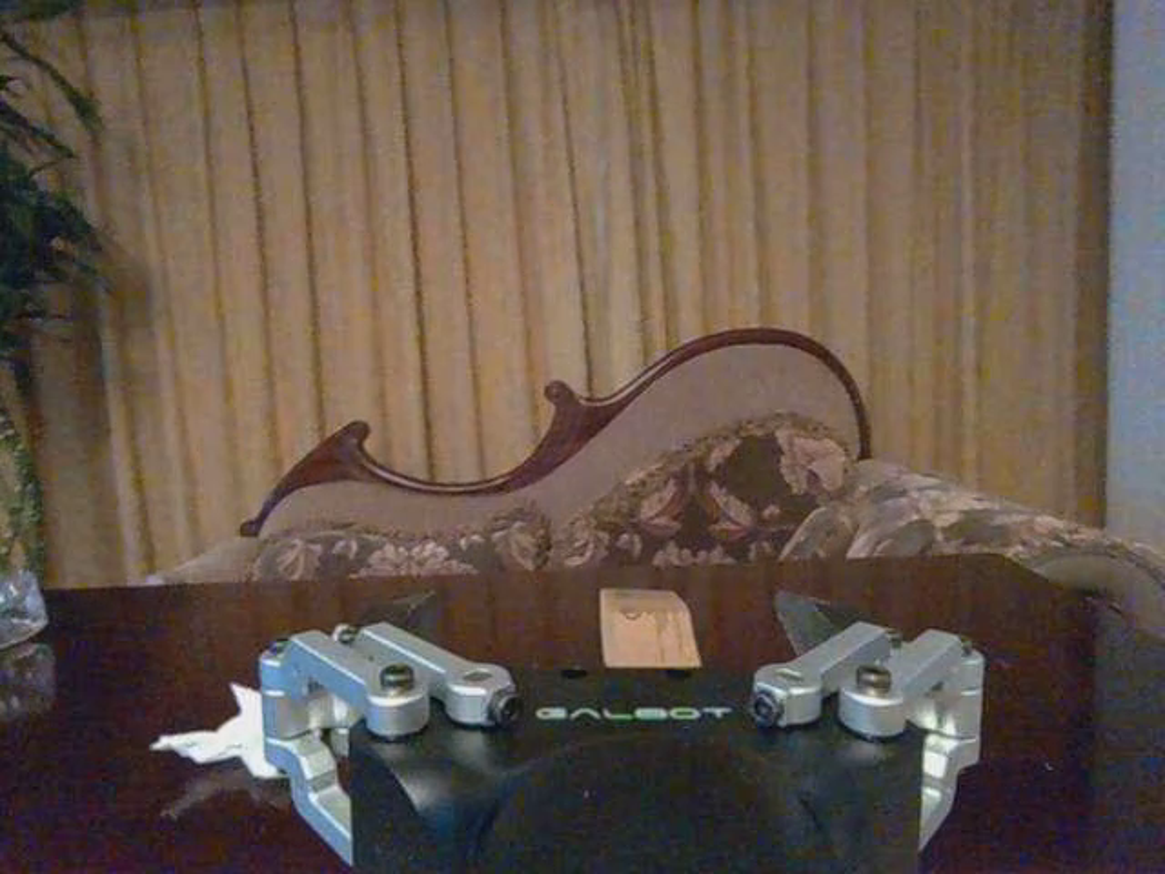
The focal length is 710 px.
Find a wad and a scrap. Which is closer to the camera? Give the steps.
Wad: at (222, 736), depth: about 41.6 cm
Scrap: at (650, 629), depth: about 47.8 cm
Depths: 41.6 < 47.8
Closer to the camera: wad
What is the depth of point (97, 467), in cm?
250.1
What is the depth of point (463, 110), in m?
2.33
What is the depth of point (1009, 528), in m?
1.10
